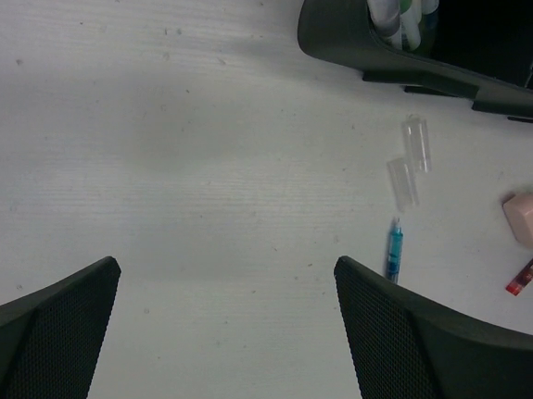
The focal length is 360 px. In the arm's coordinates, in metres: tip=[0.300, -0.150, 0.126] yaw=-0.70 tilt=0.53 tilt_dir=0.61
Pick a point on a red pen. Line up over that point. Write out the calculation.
Red pen: at (515, 288)
Going straight down, the gripper lands at: (203, 202)
Error right in the picture ≈ 0.287 m
Error up in the picture ≈ -0.093 m
Picture right, in the arm's axes = (cos(yaw), sin(yaw)) = (cos(-0.70), sin(-0.70)) = (0.765, -0.644)
Picture up, in the arm's axes = (-sin(yaw), cos(yaw)) = (0.644, 0.765)
Move = error right · picture right + error up · picture up = 0.287 · (0.765, -0.644) + (-0.093) · (0.644, 0.765) = (0.160, -0.256) m
Goal = tip + move = (0.300, -0.150) + (0.160, -0.256) = (0.460, -0.406) m
Distance to move = √(0.160² + (-0.256)²) = 0.302 m
Lined up before the move (within 0.02 m)? 0.302 ≥ 0.02, so no
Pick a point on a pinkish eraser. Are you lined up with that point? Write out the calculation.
Pinkish eraser: at (519, 206)
Going straight down, the gripper lands at: (203, 202)
Error right in the picture ≈ 0.249 m
Error up in the picture ≈ -0.007 m
Picture right, in the arm's axes = (cos(yaw), sin(yaw)) = (cos(-0.70), sin(-0.70)) = (0.765, -0.644)
Picture up, in the arm's axes = (-sin(yaw), cos(yaw)) = (0.644, 0.765)
Move = error right · picture right + error up · picture up = 0.249 · (0.765, -0.644) + (-0.007) · (0.644, 0.765) = (0.186, -0.166) m
Goal = tip + move = (0.300, -0.150) + (0.186, -0.166) = (0.486, -0.316) m
Distance to move = √(0.186² + (-0.166)²) = 0.249 m
Lined up (within 0.02 m)? 0.249 ≥ 0.02, so no
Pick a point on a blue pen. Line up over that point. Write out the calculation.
Blue pen: at (396, 237)
Going straight down, the gripper lands at: (203, 202)
Error right in the picture ≈ 0.154 m
Error up in the picture ≈ -0.034 m
Picture right, in the arm's axes = (cos(yaw), sin(yaw)) = (cos(-0.70), sin(-0.70)) = (0.765, -0.644)
Picture up, in the arm's axes = (-sin(yaw), cos(yaw)) = (0.644, 0.765)
Move = error right · picture right + error up · picture up = 0.154 · (0.765, -0.644) + (-0.034) · (0.644, 0.765) = (0.096, -0.125) m
Goal = tip + move = (0.300, -0.150) + (0.096, -0.125) = (0.396, -0.275) m
Distance to move = √(0.096² + (-0.125)²) = 0.158 m
Lined up before the move (within 0.02 m)? 0.158 ≥ 0.02, so no
